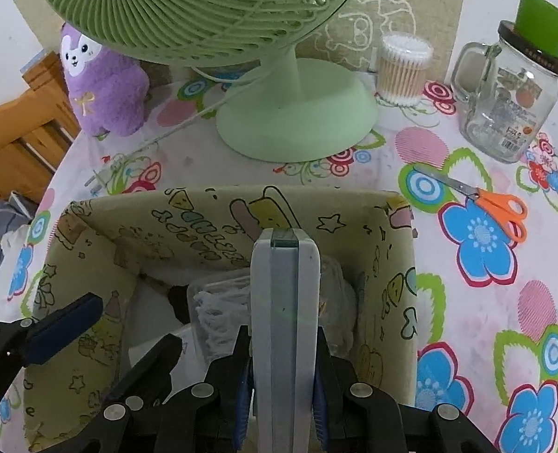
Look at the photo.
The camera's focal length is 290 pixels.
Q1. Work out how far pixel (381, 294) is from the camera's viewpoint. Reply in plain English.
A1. In camera coordinates, pixel (381, 294) has a depth of 11.5 cm.

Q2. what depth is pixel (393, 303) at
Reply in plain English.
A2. Pixel (393, 303) lies at roughly 10.2 cm from the camera.

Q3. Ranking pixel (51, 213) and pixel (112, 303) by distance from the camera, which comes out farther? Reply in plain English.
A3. Between pixel (51, 213) and pixel (112, 303), the object deeper in the scene is pixel (51, 213).

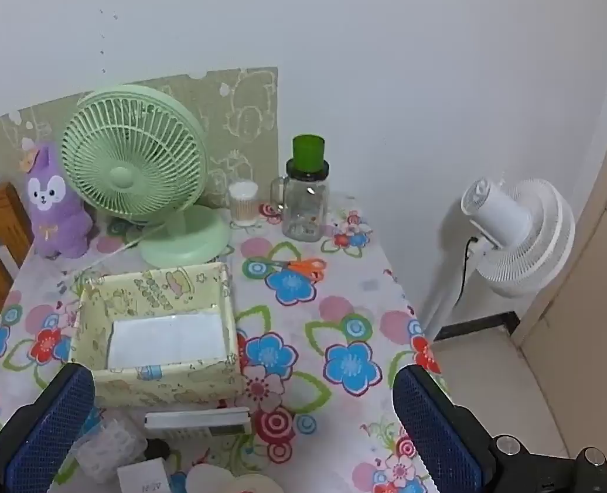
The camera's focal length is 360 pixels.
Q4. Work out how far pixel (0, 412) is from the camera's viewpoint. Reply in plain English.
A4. In camera coordinates, pixel (0, 412) has a depth of 33.9 cm.

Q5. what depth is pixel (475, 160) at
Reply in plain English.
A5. Pixel (475, 160) lies at roughly 81.0 cm from the camera.

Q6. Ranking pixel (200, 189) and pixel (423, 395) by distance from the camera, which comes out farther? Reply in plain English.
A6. Between pixel (200, 189) and pixel (423, 395), the object deeper in the scene is pixel (200, 189).

